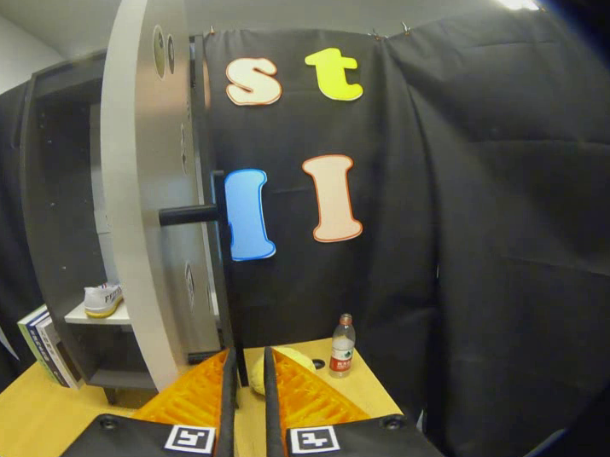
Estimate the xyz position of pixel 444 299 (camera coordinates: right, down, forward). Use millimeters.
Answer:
(477, 258, 824)

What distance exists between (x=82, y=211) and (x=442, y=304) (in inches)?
44.36

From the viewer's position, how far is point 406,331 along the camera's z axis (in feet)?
2.940

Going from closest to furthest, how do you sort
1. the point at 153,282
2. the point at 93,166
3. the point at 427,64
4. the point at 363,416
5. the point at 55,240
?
the point at 363,416, the point at 153,282, the point at 55,240, the point at 93,166, the point at 427,64

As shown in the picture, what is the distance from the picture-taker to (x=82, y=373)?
390mm

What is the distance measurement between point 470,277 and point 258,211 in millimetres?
707

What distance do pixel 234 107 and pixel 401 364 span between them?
118.5 centimetres

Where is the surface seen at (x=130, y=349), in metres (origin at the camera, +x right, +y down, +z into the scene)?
(-0.448, 0.372, 0.568)

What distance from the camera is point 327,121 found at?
85.6 centimetres

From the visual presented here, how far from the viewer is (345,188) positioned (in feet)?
2.852

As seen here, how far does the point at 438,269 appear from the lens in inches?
34.16

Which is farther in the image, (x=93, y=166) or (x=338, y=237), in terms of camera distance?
(x=338, y=237)

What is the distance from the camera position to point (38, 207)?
1.169 ft

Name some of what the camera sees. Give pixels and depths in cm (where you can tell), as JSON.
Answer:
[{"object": "white shoe", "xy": [102, 299], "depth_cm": 41.9}, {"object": "small water bottle", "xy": [341, 344]}, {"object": "black handle", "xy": [213, 213]}, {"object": "wooden table", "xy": [37, 419]}, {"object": "shoe cabinet", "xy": [62, 205], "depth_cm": 45.2}]

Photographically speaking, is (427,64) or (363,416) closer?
(363,416)

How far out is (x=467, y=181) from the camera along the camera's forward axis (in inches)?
30.61

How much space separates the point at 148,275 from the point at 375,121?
3.121 ft

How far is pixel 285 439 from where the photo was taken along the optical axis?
0.209 feet
